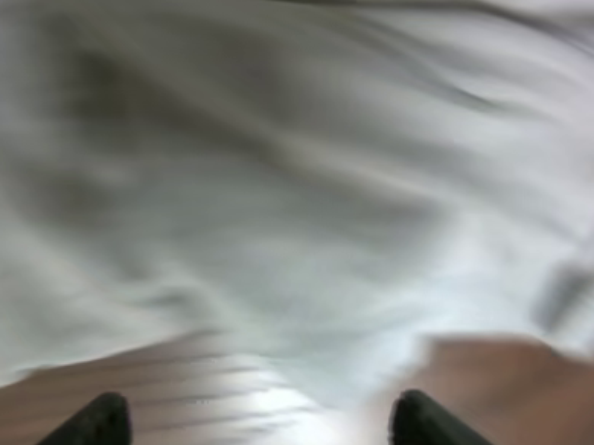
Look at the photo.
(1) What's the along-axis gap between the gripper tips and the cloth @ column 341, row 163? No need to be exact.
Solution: About 8 centimetres
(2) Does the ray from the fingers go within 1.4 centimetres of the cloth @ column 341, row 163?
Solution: No
